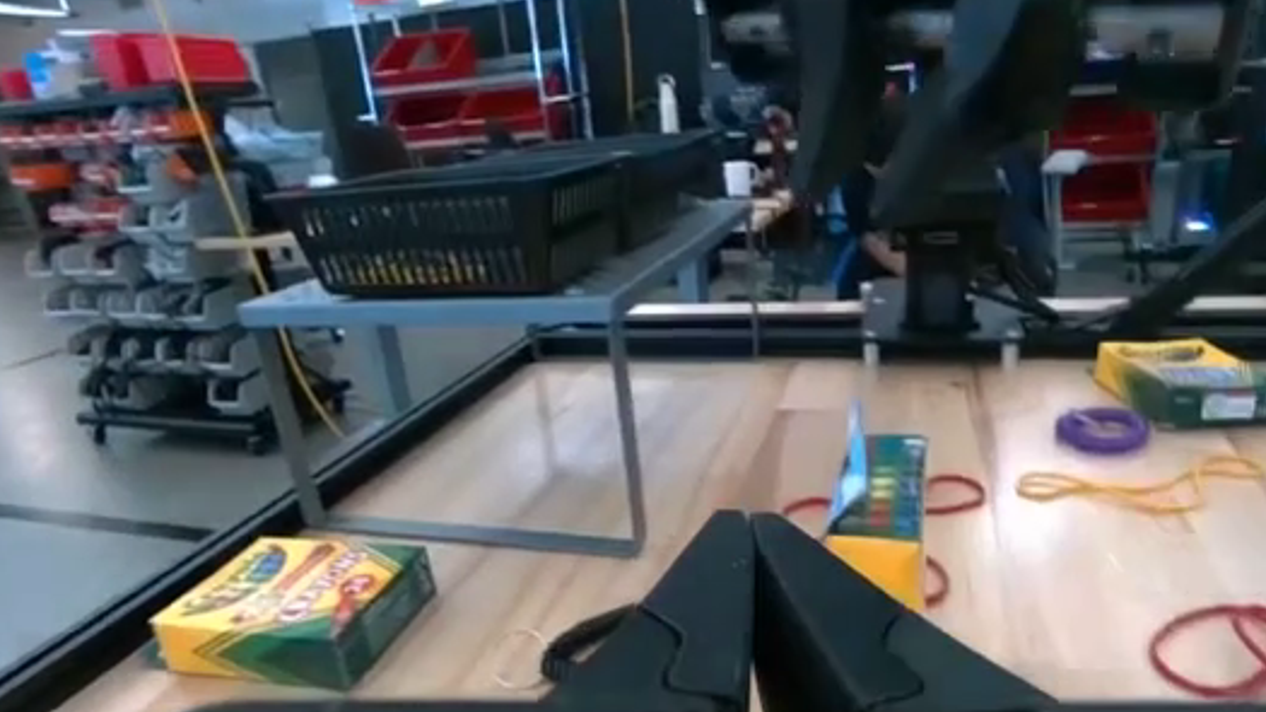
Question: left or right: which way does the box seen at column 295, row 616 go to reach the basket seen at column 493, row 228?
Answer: Right.

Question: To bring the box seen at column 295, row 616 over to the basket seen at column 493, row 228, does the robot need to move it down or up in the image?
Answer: Up.

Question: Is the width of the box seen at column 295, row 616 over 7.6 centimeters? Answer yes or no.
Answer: Yes.

